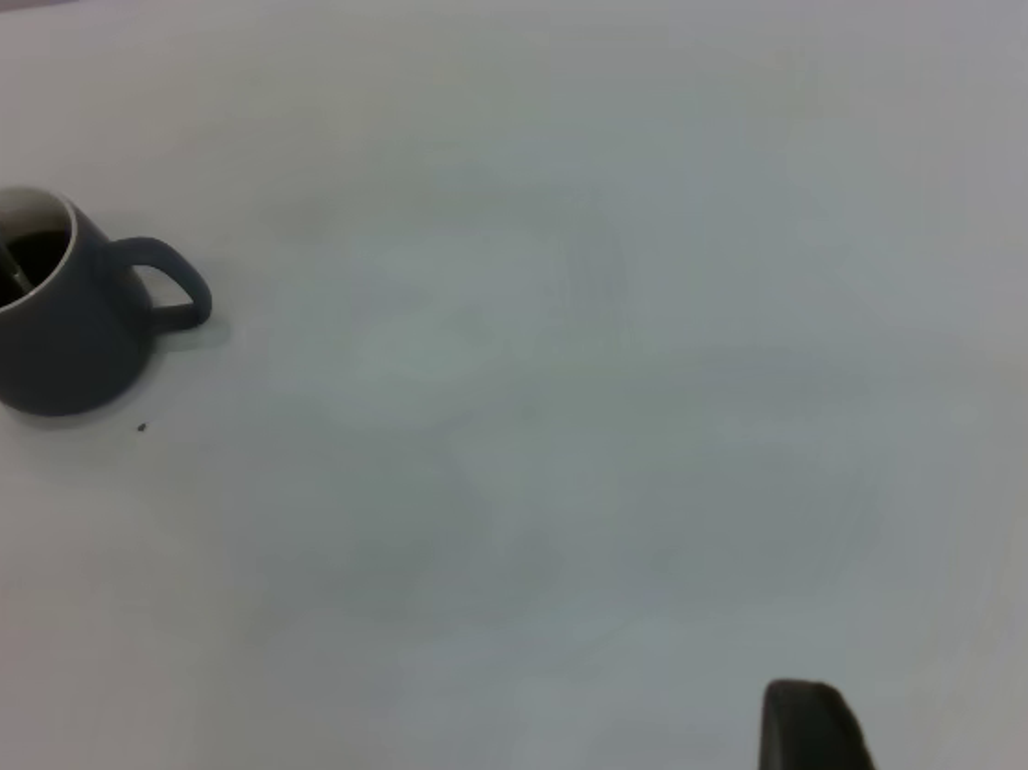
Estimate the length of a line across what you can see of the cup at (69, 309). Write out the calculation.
Physical size ≈ 9.5 cm
Edges: (24, 411), (104, 234)
Size in the image = √((104 − 24)² + (411 − 234)²) = 194 px
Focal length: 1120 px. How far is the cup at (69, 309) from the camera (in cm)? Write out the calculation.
Distance from the camera = focal length × physical size ÷ size in the image = 1120 × 9.5 ÷ 194 = 54.8 cm
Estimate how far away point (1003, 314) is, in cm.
55.5
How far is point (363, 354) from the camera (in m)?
0.568
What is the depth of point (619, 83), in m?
0.647
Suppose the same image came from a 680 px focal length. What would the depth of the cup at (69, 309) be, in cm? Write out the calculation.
Distance from the camera = focal length × physical size ÷ size in the image = 680 × 9.5 ÷ 194 = 33.3 cm
